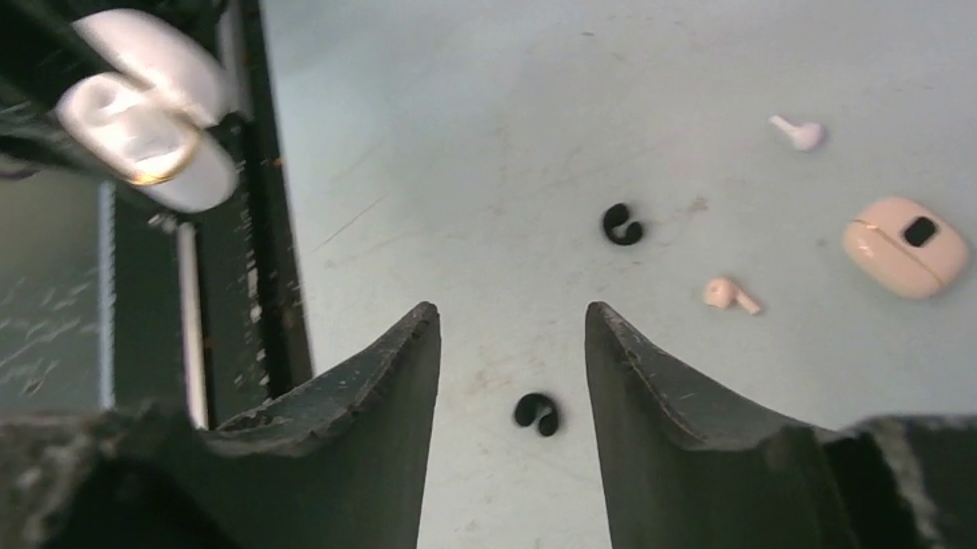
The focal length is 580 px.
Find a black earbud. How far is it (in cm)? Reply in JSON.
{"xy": [537, 413], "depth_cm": 33.0}
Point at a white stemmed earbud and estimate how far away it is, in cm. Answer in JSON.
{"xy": [800, 131], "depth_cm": 34.1}
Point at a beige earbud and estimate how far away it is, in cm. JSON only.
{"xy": [729, 295], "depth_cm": 32.2}
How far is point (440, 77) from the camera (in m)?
0.429
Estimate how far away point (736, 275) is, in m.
0.333
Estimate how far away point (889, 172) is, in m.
0.331
